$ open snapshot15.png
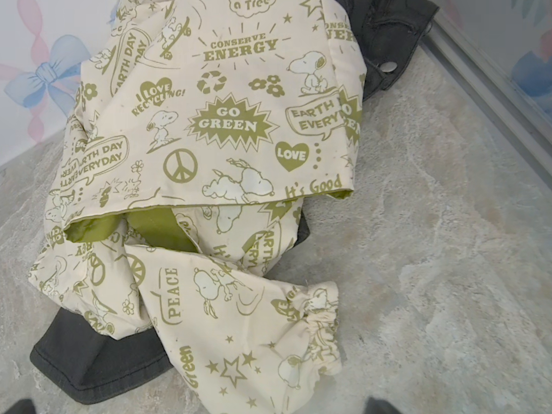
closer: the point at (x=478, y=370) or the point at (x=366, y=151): The point at (x=478, y=370).
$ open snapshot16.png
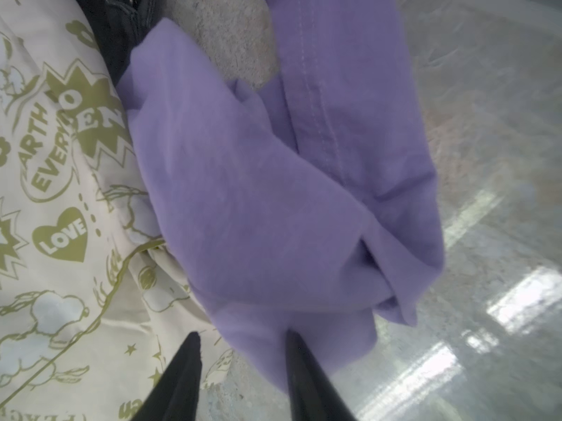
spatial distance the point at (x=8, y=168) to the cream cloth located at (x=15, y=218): 1.1 inches.
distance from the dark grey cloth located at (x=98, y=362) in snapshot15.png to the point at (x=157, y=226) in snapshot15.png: 6.6 inches.
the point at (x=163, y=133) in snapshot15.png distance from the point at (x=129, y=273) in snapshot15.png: 5.2 inches.
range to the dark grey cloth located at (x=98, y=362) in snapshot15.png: 13.7 inches.
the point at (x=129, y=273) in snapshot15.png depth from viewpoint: 12.3 inches.
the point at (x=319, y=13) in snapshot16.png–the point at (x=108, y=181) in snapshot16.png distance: 4.7 inches.
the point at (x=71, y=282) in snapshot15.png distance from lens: 14.3 inches.
